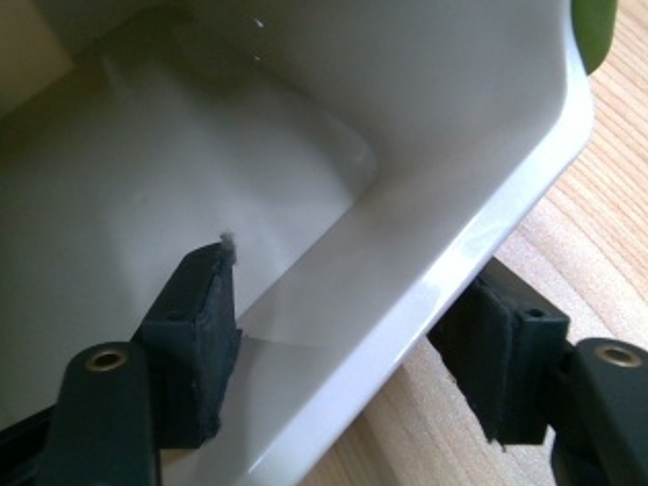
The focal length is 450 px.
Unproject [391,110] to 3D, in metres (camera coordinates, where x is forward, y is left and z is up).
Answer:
(0.130, -0.019, 0.038)

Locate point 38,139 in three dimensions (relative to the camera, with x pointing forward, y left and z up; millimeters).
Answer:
(154, 103, 37)

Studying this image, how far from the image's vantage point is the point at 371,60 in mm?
131

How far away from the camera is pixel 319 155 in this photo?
15.1cm

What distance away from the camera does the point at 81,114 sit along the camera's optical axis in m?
0.16

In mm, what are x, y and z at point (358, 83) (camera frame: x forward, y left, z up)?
(138, -11, 49)

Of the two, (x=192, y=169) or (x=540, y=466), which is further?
(x=192, y=169)

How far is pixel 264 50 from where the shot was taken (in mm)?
161

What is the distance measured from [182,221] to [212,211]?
0.035ft

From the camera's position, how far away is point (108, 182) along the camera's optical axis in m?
0.15

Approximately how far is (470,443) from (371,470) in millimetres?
28

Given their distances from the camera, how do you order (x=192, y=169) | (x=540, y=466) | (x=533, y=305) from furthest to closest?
(x=192, y=169), (x=540, y=466), (x=533, y=305)

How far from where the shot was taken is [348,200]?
5.61 inches

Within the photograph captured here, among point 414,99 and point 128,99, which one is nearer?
point 414,99

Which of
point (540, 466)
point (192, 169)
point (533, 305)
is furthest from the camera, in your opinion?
point (192, 169)

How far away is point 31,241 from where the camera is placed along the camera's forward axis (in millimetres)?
136

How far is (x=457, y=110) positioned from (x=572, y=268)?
65 millimetres

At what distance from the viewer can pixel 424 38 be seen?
114 mm

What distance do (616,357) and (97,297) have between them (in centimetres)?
12.2

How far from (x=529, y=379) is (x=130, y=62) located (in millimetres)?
168

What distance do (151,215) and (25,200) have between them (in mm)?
44

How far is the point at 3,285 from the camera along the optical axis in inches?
4.97

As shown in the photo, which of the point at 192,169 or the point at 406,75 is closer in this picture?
the point at 406,75
